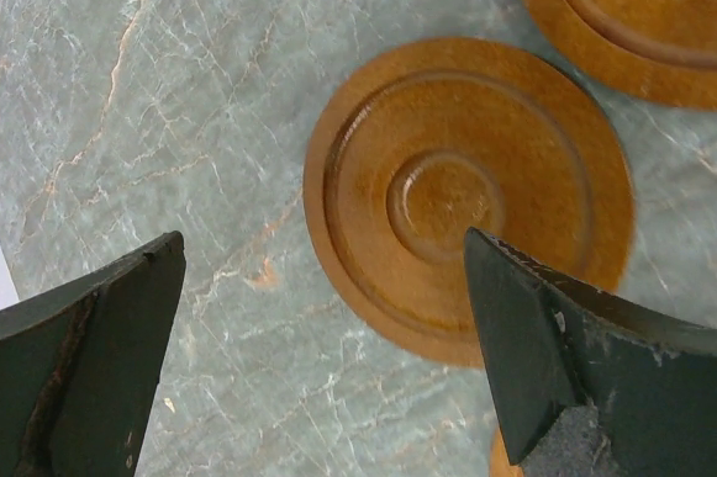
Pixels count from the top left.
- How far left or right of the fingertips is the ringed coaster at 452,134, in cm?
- For the ringed coaster at 452,134: 4.1 cm right.
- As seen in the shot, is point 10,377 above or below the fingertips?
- Point 10,377 appears below the fingertips in the shot.
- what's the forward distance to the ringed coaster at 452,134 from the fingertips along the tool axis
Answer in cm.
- It's 3.0 cm.
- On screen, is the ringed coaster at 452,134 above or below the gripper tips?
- In the photo, the ringed coaster at 452,134 is above the gripper tips.
